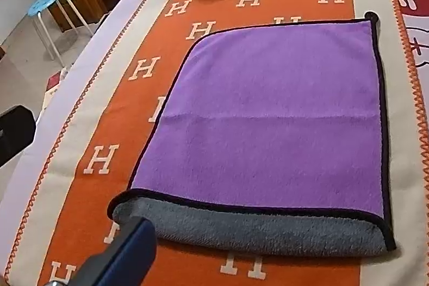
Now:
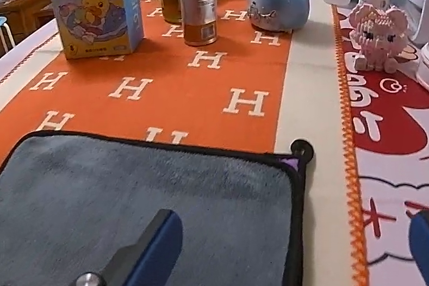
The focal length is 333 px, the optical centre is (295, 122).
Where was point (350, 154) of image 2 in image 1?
[399, 17]
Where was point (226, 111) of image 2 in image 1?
[320, 2]
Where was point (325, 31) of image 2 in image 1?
out of view
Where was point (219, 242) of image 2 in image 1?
[338, 59]
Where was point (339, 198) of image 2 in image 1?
[396, 38]
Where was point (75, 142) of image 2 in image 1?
[233, 33]
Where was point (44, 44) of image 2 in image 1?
out of view
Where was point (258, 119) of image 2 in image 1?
[341, 4]
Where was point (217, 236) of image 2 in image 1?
[336, 57]
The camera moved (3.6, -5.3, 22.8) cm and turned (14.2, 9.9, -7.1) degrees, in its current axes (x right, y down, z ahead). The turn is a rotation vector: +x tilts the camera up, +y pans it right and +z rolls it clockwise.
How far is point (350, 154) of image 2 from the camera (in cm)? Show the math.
Same point in image 1: (399, 17)
Lens distortion: too large to triangulate
Depth ~ 31.1 cm
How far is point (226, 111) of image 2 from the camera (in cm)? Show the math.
Same point in image 1: (320, 2)
Lens distortion: too large to triangulate
Depth ~ 35.0 cm
